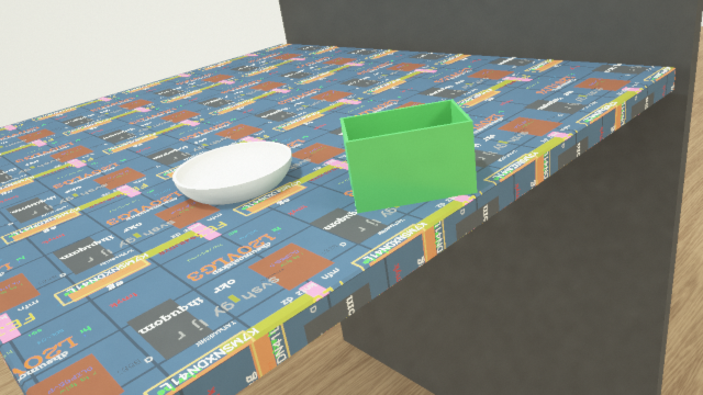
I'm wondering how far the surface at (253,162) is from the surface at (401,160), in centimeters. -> 20.4 centimeters
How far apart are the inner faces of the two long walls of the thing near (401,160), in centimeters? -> 5.8 centimeters
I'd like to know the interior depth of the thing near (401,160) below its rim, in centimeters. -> 5.9 centimeters
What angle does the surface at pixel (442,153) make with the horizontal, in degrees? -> 90°
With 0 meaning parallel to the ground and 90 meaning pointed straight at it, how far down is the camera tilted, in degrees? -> 25°
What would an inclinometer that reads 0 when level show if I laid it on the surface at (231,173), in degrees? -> 0°
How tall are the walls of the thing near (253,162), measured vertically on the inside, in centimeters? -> 1.9 centimeters
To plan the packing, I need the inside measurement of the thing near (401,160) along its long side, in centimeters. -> 9.4 centimeters
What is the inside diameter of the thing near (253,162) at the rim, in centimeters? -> 10.8 centimeters
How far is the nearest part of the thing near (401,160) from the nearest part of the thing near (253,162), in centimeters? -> 5.9 centimeters
